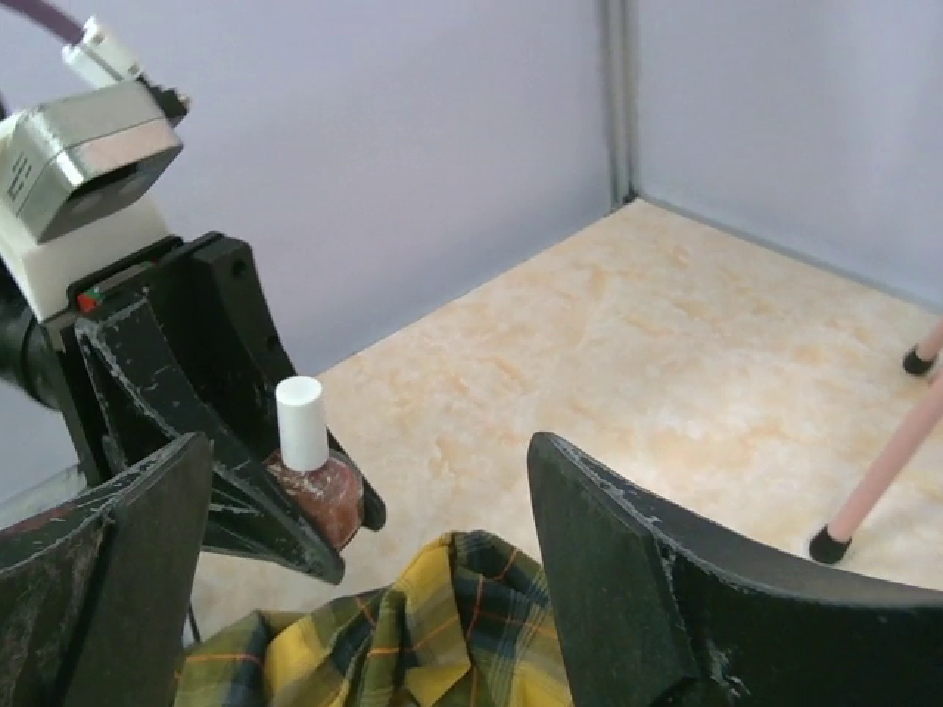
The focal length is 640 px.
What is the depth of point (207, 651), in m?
0.419
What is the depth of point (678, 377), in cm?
60.2
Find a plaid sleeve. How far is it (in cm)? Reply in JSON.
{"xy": [441, 639], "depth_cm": 41.7}
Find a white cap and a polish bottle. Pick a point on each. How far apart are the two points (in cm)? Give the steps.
White cap: at (298, 394), depth ~ 21.1 cm
Polish bottle: at (316, 472), depth ~ 22.6 cm
Gap in the image plane ~ 2.9 cm
Depth gap = 22.6 - 21.1 = 1.5 cm
Total distance = sqrt(gap in the image plane**2 + depth gap**2) = sqrt(2.9**2 + 1.5**2) = 3.3 cm
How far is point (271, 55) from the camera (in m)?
0.628
